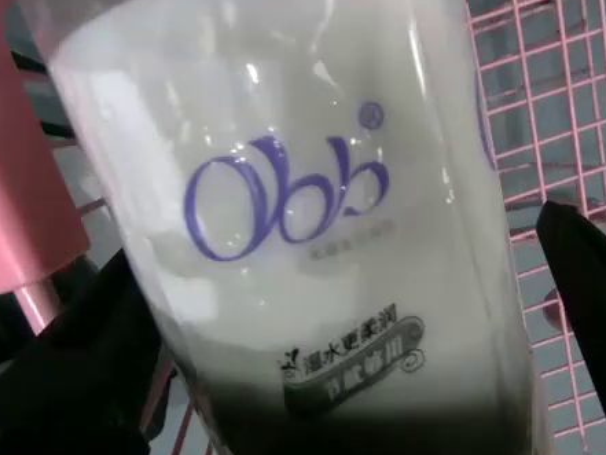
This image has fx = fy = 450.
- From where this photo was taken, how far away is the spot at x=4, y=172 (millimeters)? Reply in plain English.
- The range from the camera to the spot at x=4, y=172 is 108 millimeters.
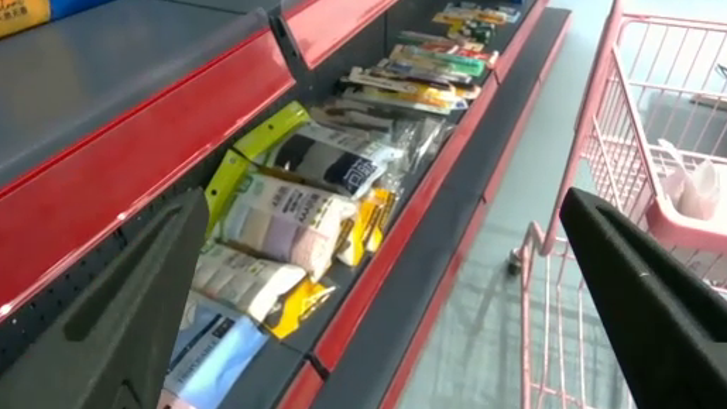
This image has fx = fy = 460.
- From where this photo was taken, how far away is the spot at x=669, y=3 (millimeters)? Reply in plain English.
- The range from the camera to the spot at x=669, y=3 is 2795 millimeters.
